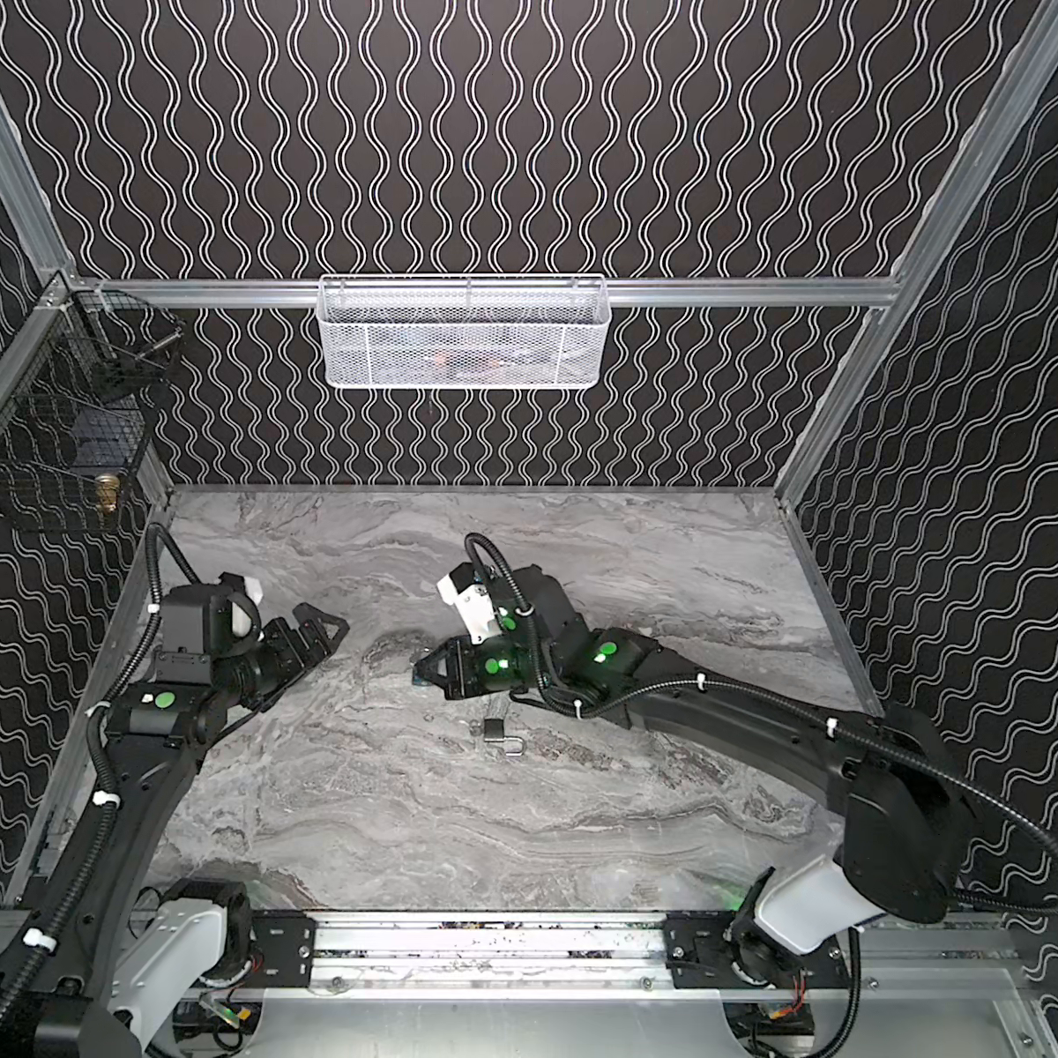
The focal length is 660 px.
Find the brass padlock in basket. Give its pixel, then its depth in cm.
(106, 485), 82.0 cm
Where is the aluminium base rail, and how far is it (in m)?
(368, 954), 0.769 m
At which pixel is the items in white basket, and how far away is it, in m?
(440, 359), 0.975 m
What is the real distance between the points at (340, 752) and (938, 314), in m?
1.007
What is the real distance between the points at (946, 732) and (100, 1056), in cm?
99.1
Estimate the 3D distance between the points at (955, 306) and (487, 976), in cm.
102.7
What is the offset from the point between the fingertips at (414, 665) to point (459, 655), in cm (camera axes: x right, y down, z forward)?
5.1, -2.5, -9.4
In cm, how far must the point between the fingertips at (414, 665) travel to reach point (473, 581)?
13.5
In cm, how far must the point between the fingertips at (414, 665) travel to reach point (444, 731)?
19.3
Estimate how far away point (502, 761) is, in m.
0.902
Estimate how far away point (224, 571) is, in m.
0.735
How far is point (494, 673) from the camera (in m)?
0.685
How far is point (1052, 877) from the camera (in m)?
0.711
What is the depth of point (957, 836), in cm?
45.8
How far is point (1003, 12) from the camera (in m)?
0.715
